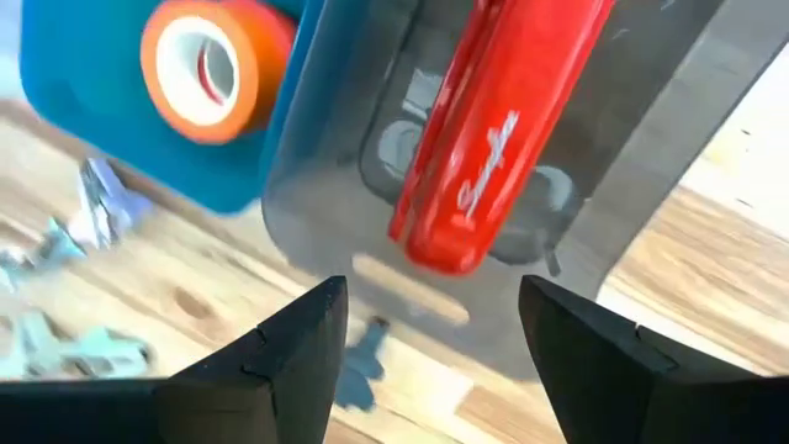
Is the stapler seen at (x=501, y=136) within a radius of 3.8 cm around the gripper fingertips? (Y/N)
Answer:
N
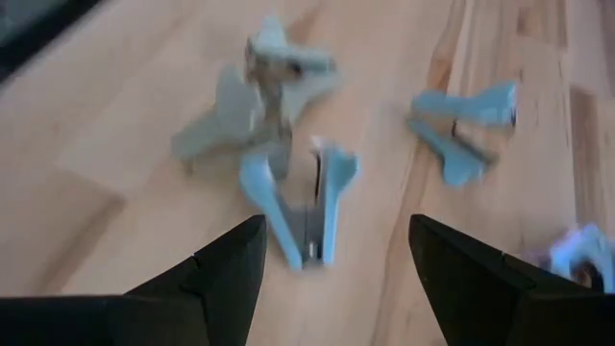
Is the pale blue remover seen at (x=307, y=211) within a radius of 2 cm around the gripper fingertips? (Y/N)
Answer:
N
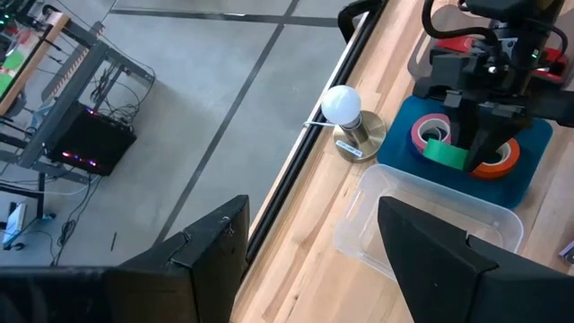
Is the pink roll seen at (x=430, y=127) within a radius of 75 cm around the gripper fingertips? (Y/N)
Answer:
Y
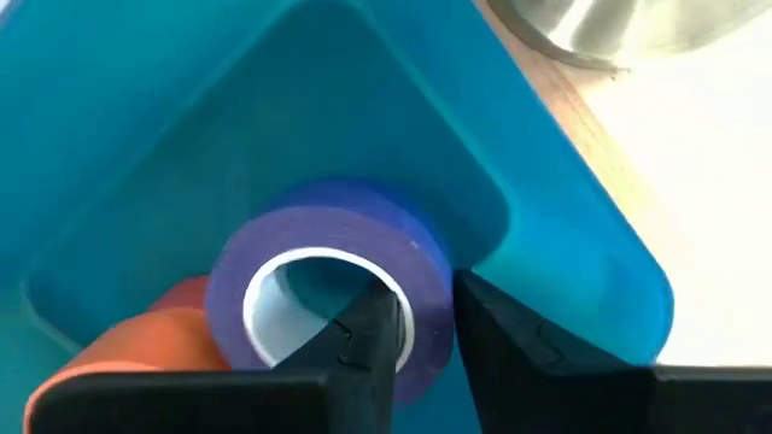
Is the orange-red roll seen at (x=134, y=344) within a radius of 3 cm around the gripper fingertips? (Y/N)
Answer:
N
